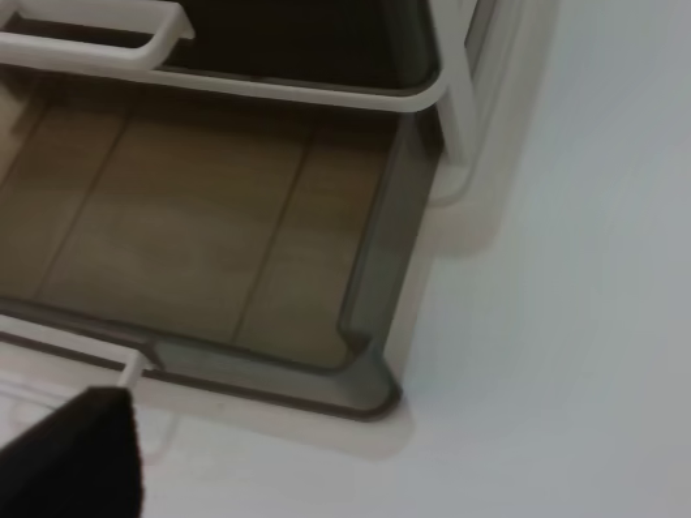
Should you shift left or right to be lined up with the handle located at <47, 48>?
left
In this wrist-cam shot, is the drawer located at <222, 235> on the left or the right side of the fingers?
I'd say left.
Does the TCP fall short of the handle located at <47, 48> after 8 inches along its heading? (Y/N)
Y
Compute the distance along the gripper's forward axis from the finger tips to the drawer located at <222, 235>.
33.6 centimeters or so.
